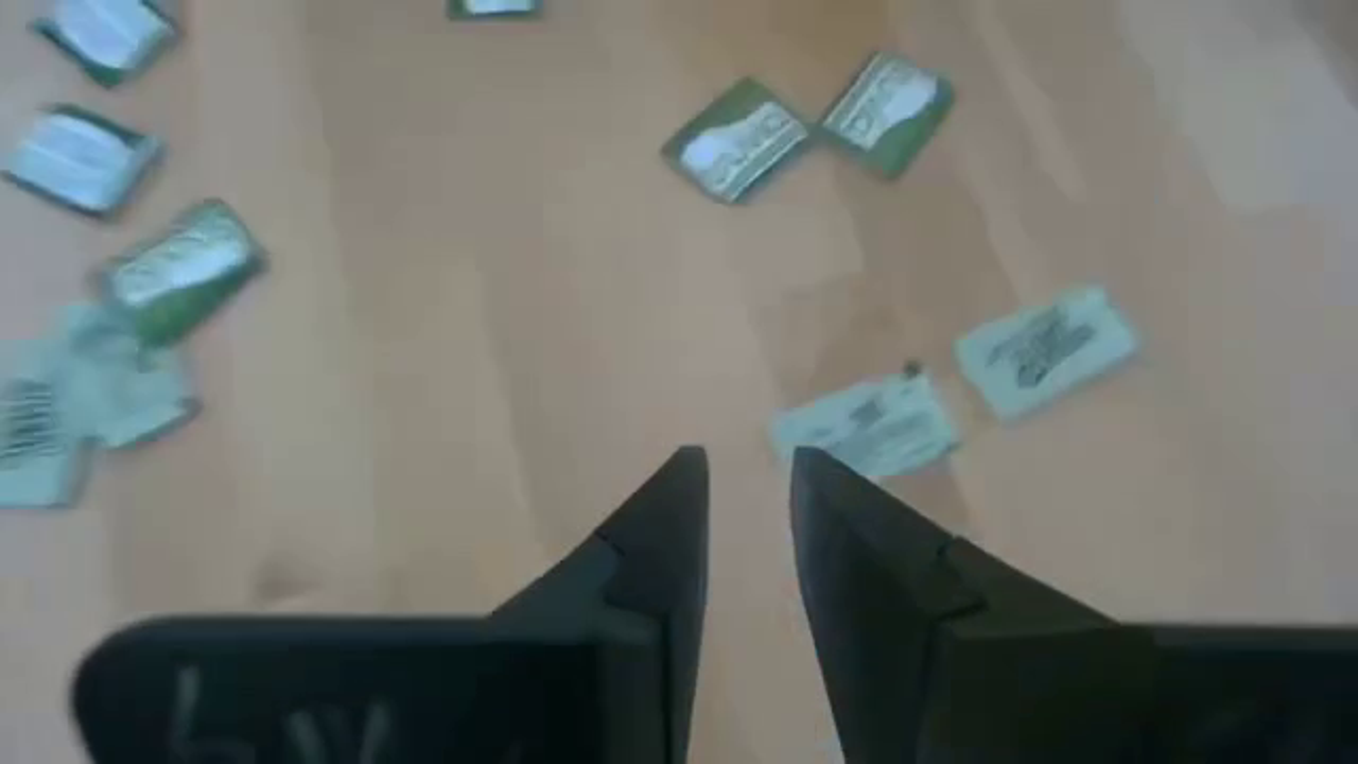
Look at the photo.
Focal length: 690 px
Q: How wide is the pale green packet at column 1040, row 351, so I know how far to open the claw? (Unit: centimetres) Leave out the unit.
A: 3.2
Q: How far into the scene is the pale green packet at column 1040, row 351, counting from the camera? (Unit: centimetres) Leave out the unit.
A: 24.5
